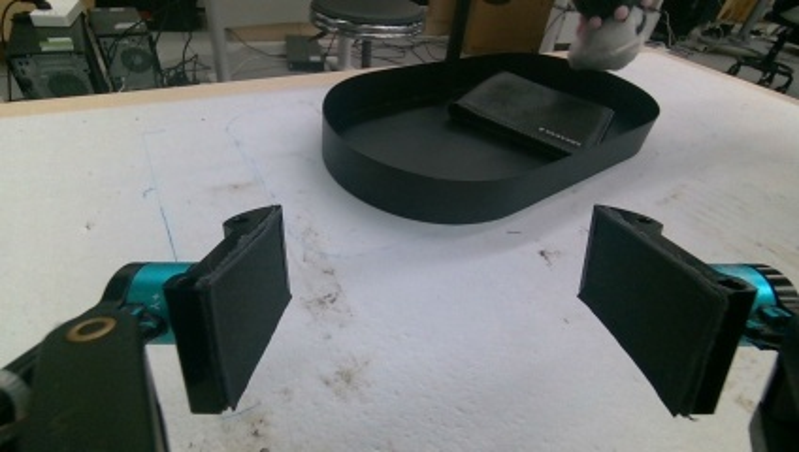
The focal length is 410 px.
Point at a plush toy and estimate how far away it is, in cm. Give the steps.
Pixel: (605, 48)
Edge pixels: (577, 34), (643, 34)
Span in pixels = 643 - 577 = 66 px
Actual span: about 5.5 cm
Depth = focal length * actual span / span in pixels = 410 * 5.5 / 66 = 34.2 cm
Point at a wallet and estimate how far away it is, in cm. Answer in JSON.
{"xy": [528, 113], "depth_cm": 33.1}
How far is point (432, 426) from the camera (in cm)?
14.5
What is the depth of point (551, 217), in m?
0.25
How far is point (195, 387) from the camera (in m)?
0.07
